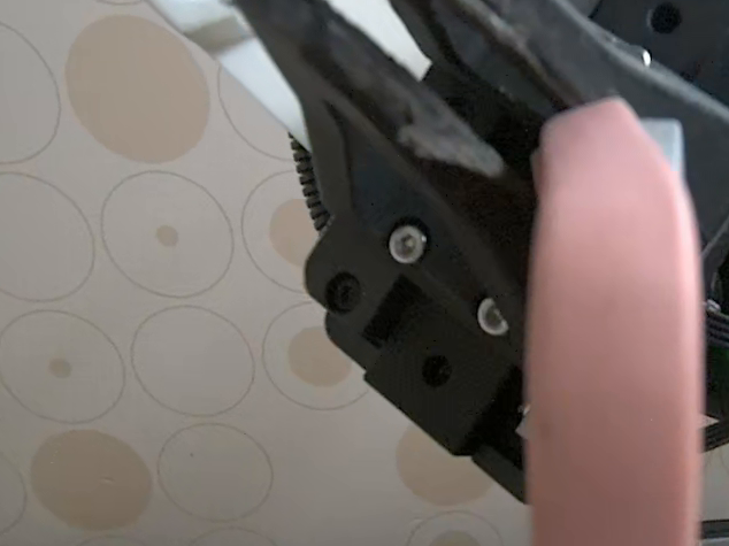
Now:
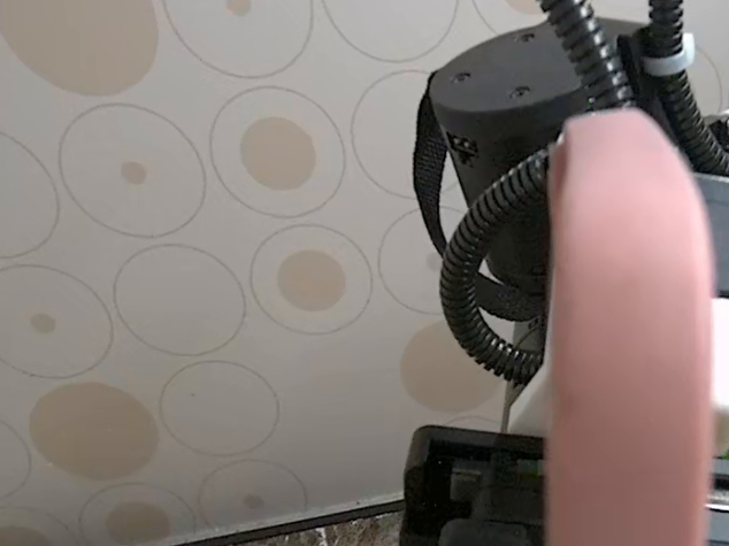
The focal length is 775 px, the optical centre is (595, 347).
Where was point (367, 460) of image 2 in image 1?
[351, 542]
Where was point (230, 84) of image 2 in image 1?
[268, 164]
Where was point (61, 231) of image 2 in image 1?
[92, 283]
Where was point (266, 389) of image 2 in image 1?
[262, 458]
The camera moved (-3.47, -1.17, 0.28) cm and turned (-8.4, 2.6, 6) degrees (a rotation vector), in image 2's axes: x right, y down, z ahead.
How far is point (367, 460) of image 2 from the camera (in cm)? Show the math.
Match in image 1: (351, 542)
Lens distortion: small, but non-square pixels can throw off triangulation
Depth ≈ 81.1 cm
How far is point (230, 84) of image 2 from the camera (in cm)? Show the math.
Match in image 1: (268, 164)
Lens distortion: small, but non-square pixels can throw off triangulation
Depth ≈ 60.8 cm
